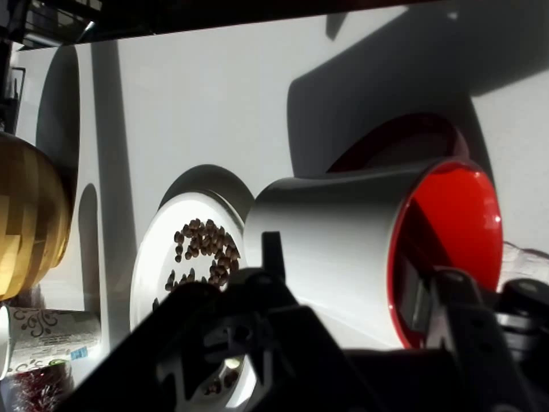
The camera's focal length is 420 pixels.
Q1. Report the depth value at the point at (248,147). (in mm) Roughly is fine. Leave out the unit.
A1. 372

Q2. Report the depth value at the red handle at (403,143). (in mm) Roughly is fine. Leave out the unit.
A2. 249

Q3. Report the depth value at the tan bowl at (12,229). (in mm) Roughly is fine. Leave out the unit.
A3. 607

